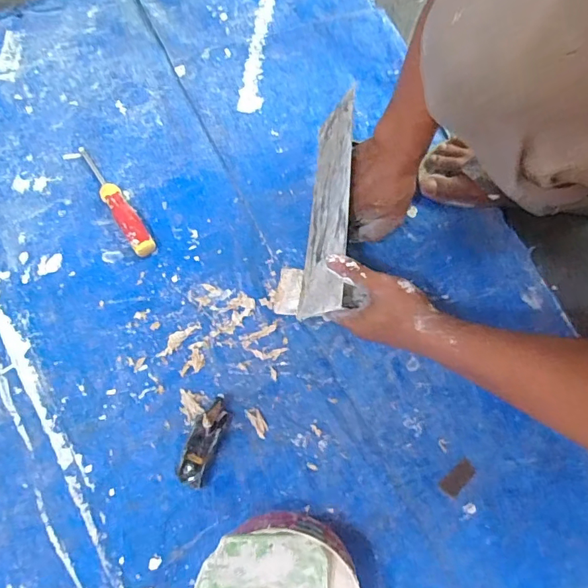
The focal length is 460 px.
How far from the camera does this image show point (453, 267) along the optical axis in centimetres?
58.9

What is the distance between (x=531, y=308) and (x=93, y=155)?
604mm

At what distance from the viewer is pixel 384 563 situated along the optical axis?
1.736ft

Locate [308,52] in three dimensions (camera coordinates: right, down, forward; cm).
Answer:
(2.0, -33.5, 64.5)

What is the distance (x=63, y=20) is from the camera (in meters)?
0.66

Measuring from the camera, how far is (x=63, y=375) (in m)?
0.57

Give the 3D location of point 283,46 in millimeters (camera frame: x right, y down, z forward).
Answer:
(-15, -345, 647)

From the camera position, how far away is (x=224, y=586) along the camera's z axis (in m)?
0.46

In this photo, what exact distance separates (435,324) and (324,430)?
0.21 meters

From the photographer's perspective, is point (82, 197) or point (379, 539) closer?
point (379, 539)

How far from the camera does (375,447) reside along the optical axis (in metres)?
0.55

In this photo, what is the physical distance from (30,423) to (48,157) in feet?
1.15

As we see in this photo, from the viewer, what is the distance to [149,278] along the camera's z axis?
0.59 m

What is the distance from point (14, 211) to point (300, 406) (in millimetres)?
455

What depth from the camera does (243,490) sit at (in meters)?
0.54

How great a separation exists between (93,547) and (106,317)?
0.27 m

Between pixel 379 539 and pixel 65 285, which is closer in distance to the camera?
pixel 379 539

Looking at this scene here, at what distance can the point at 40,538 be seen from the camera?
1.761 ft

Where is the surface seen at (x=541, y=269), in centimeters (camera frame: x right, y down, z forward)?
(31.5, -3.2, 59.2)

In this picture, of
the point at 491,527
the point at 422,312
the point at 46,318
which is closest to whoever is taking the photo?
the point at 422,312

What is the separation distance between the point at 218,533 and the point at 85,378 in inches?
9.64

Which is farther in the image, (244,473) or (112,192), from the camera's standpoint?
(112,192)

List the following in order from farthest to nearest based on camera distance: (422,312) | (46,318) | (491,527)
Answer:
(46,318)
(491,527)
(422,312)
